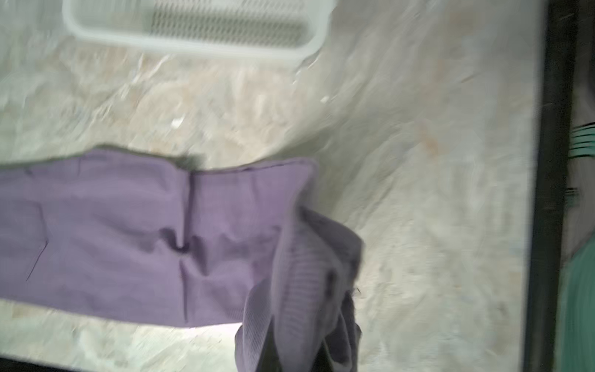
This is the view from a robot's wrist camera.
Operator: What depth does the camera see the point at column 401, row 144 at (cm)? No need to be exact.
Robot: 38 centimetres
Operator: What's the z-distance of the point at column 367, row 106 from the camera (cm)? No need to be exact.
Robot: 39 centimetres
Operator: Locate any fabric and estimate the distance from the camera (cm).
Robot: column 101, row 234, 39 centimetres
